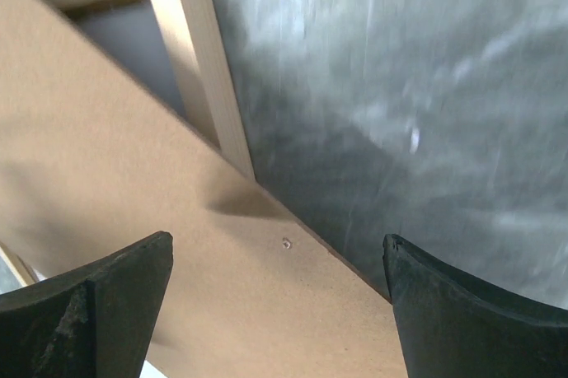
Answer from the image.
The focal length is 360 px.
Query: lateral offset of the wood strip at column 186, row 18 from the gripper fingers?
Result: Close to 3.6 cm to the left.
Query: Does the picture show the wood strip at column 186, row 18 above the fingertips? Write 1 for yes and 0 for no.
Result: 1.
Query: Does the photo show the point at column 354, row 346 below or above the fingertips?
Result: The point at column 354, row 346 appears below the fingertips in the photo.
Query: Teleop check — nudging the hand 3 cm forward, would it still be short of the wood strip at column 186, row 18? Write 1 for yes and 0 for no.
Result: 1
